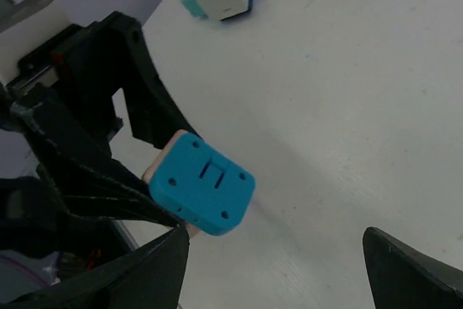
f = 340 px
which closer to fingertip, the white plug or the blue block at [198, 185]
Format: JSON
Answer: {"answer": "blue block"}
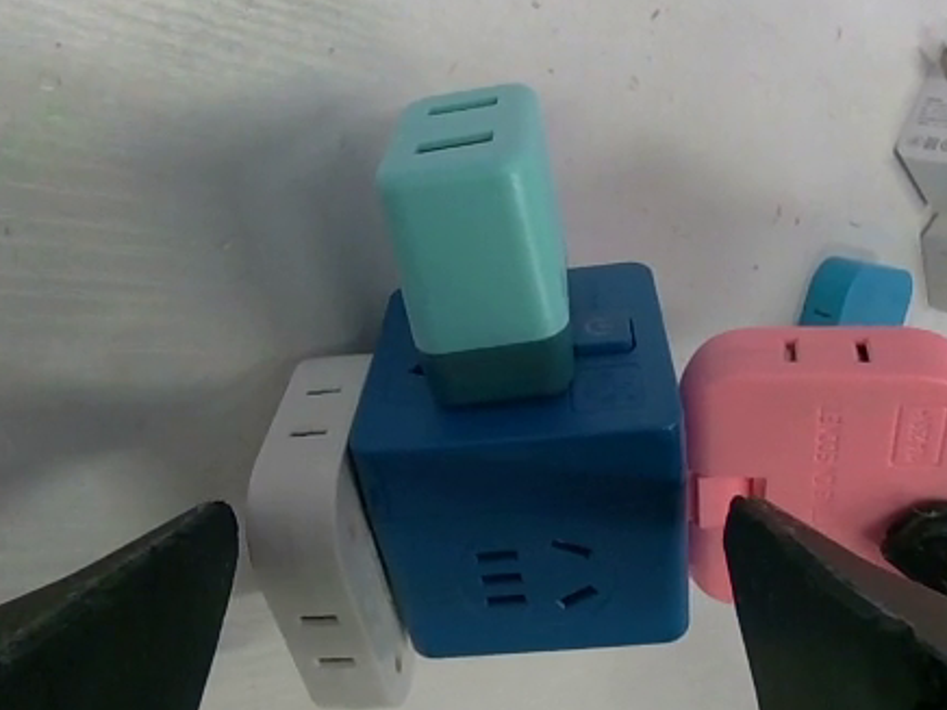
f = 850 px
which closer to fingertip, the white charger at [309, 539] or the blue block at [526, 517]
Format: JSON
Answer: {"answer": "blue block"}
